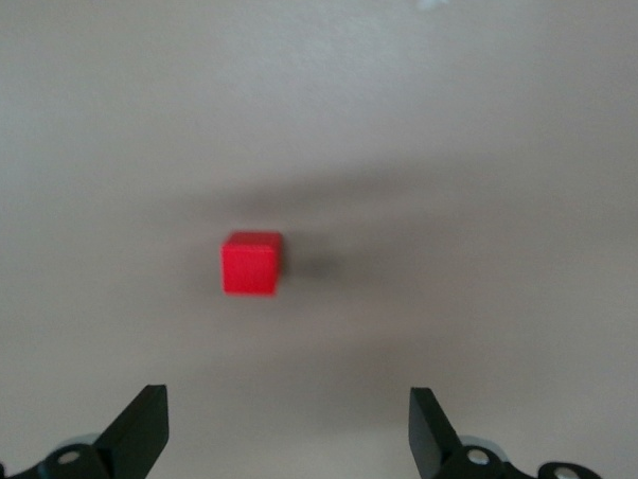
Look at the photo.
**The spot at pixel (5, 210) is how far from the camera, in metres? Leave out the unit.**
0.41

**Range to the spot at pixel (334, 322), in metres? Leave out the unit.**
0.44

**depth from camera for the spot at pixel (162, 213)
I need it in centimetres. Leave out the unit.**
41

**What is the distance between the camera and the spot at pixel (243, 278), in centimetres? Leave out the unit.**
37

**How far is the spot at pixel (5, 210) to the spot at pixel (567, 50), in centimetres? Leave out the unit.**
55

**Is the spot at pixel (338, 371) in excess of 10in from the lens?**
yep

